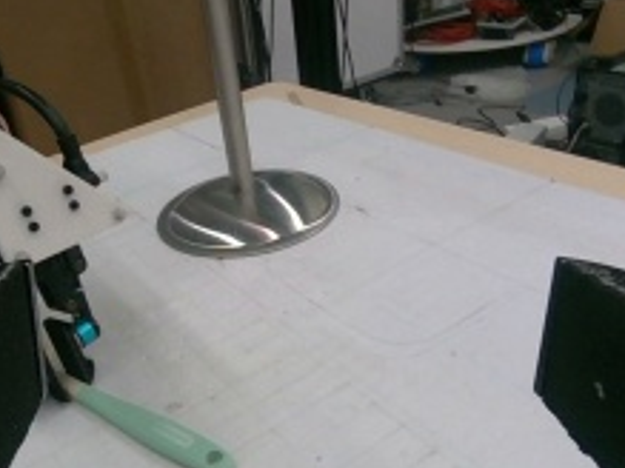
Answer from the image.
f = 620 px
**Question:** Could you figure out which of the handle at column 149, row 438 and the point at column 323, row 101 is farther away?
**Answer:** the point at column 323, row 101

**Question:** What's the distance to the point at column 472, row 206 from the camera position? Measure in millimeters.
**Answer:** 468 mm

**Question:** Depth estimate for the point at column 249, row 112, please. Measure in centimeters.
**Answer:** 72.0 cm

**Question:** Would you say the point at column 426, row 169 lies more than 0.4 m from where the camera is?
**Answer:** yes

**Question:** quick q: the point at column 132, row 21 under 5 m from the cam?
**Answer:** yes

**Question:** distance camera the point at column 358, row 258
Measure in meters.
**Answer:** 0.422 m

